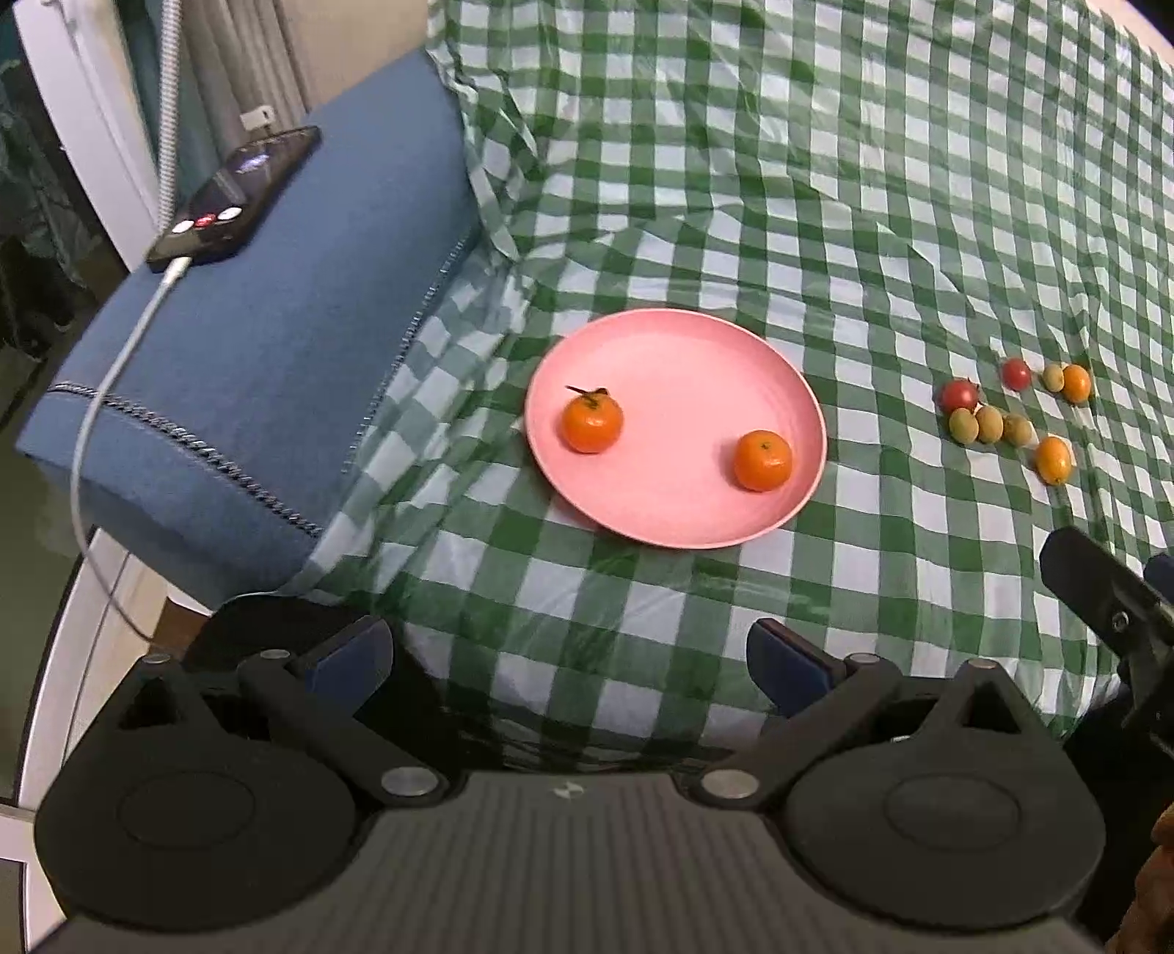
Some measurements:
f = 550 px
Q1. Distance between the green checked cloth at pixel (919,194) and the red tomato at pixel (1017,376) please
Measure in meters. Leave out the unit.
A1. 0.253

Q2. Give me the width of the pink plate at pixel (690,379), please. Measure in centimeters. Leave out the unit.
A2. 19.7

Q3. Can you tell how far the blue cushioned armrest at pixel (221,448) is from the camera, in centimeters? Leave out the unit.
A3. 21.4

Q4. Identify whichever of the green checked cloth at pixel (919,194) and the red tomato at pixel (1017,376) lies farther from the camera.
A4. green checked cloth

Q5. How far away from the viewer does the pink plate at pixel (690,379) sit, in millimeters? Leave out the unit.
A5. 381

